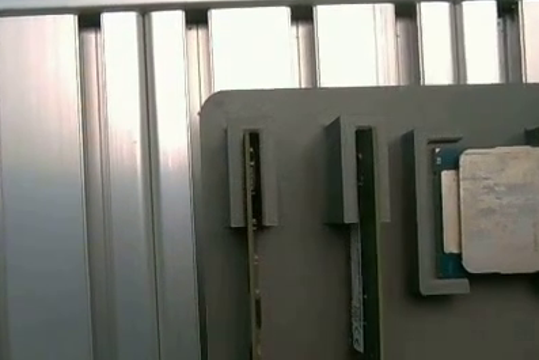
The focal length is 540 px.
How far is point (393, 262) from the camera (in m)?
0.193
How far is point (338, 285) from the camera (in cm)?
19.3
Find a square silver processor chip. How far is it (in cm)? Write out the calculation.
Location: (519, 200)
Opposite edges: (519, 147), (519, 272)
Size in pixels = 272 - 147 = 125 px
True size ≈ 4.3 cm
Depth = focal length · true size / size in pixels = 540 · 4.3 / 125 = 18.6 cm
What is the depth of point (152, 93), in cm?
20.1
